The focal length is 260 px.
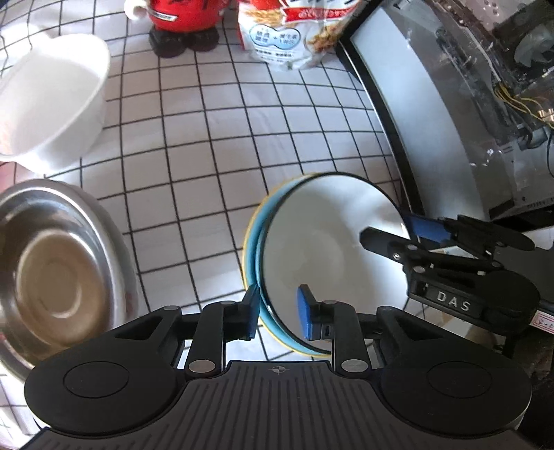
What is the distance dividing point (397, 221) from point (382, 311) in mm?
136

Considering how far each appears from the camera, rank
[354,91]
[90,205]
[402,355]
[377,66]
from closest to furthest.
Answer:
[402,355]
[90,205]
[377,66]
[354,91]

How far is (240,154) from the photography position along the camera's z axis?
0.265 meters

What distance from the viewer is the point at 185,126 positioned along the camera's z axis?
248mm

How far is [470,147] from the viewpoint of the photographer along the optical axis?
0.215 metres

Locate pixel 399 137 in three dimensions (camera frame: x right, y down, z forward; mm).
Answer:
(161, -119, 302)

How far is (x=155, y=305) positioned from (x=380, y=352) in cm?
19.9

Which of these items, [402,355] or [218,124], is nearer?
[402,355]

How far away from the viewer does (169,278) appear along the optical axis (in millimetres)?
219

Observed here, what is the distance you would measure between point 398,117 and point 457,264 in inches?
9.69

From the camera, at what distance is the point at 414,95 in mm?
264

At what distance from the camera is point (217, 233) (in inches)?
9.56

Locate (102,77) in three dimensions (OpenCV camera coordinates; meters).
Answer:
(-0.142, -0.122, 0.148)

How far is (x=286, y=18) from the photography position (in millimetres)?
214

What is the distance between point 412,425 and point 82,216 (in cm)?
21.0

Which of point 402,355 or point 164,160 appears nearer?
point 402,355

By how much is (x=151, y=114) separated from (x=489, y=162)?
14.35 inches

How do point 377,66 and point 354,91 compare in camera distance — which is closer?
point 377,66

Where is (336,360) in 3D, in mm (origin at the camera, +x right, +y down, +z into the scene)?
(16, 36, 63)

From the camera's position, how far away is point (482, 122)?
19.3 cm

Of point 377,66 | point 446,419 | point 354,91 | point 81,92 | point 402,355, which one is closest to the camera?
point 446,419

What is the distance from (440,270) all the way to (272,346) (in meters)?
0.178

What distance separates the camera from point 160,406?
1.67 inches
